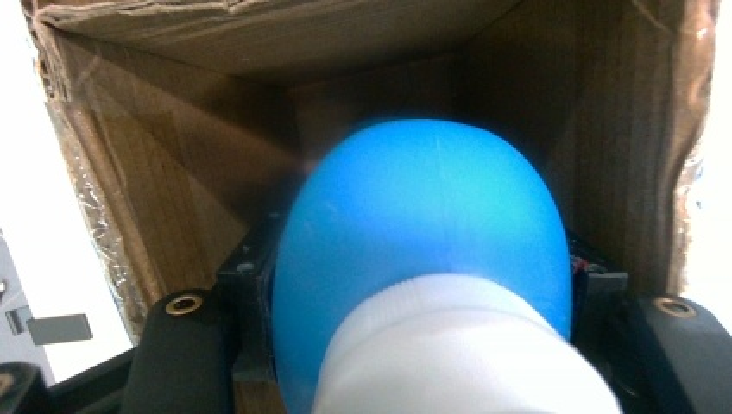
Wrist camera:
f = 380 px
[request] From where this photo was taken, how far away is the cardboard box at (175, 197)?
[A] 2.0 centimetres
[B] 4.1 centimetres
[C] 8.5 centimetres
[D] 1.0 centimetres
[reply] [C]
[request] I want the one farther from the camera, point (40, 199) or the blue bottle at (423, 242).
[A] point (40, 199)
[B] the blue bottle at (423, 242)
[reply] [A]
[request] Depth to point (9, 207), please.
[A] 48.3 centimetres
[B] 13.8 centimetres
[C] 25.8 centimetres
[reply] [C]
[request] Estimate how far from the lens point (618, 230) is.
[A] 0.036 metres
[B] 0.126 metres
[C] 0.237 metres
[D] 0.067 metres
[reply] [D]
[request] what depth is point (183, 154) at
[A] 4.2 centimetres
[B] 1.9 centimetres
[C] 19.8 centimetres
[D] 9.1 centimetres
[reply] [D]
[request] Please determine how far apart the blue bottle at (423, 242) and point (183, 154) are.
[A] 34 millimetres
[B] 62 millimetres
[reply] [B]
